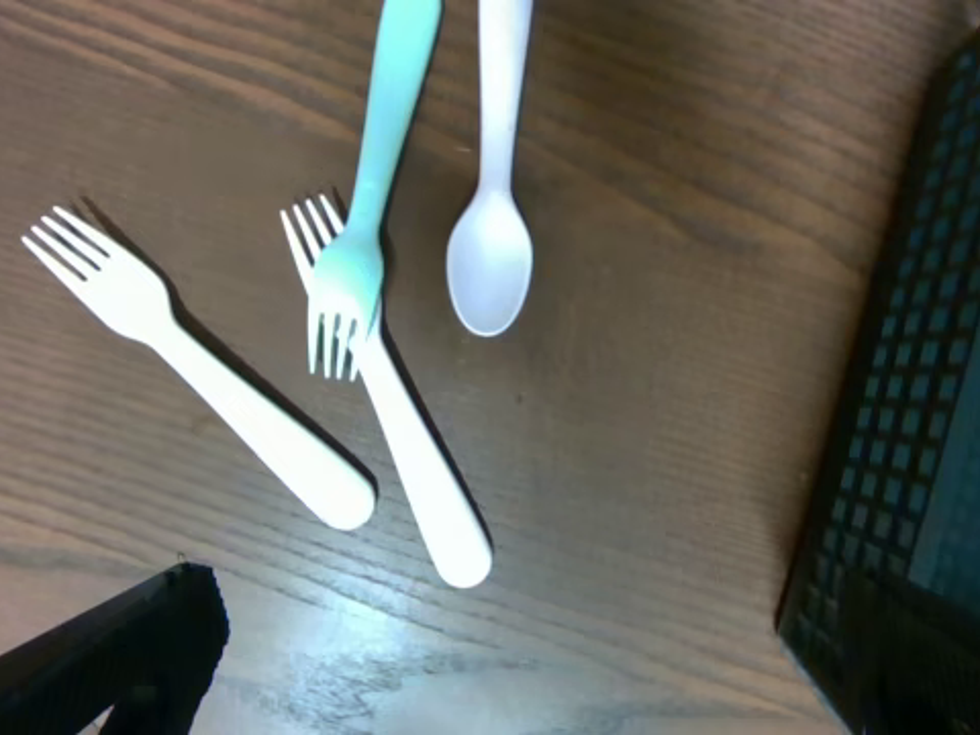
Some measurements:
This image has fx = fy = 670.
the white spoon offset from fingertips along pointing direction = 18 cm
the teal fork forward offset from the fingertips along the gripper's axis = 16 cm
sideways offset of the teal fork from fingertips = Left: 7 cm
